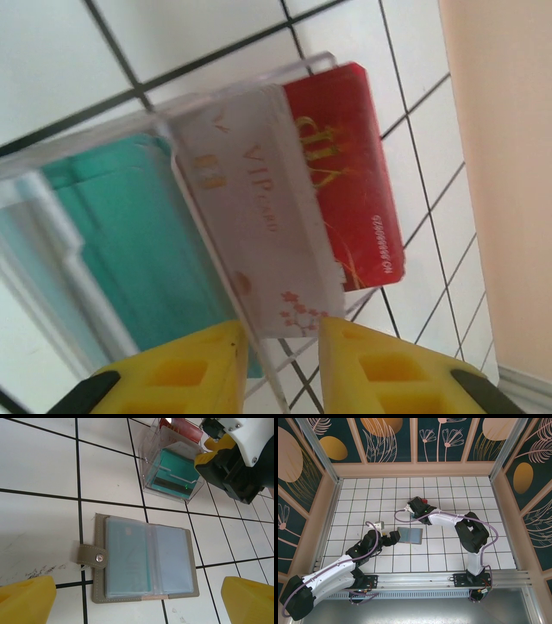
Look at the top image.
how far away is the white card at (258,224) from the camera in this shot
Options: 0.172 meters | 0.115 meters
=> 0.115 meters
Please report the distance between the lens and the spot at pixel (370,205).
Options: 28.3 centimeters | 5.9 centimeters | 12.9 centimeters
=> 12.9 centimeters
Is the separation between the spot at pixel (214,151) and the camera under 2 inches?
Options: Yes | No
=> No
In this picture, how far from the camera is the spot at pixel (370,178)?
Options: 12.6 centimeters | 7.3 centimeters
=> 12.6 centimeters
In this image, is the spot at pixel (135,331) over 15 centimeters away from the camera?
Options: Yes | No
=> No
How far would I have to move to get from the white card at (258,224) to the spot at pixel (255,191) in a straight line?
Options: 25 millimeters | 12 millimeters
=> 12 millimeters
